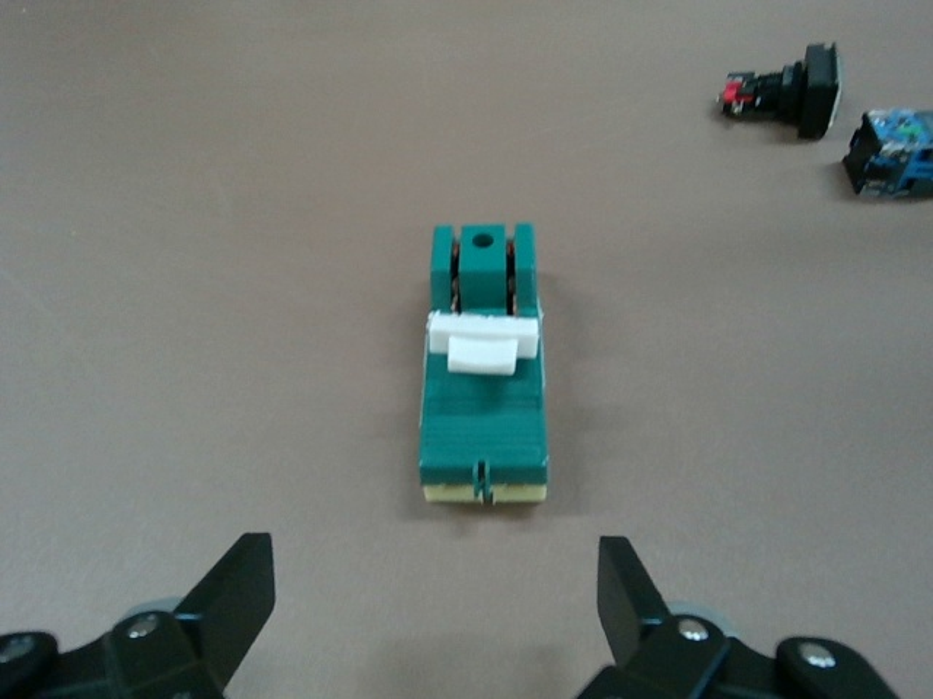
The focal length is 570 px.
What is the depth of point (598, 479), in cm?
20.9
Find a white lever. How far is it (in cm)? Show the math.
Location: (481, 345)
Edge pixels: (429, 341), (537, 347)
Apparent size = sqrt((537 - 429)^2 + (347 - 341)^2) = 108 px
Real size ≈ 3.7 cm
Distance = focal length * real size / apparent size = 570 * 3.7 / 108 = 19.5 cm
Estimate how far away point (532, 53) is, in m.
0.42
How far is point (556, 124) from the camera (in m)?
0.36
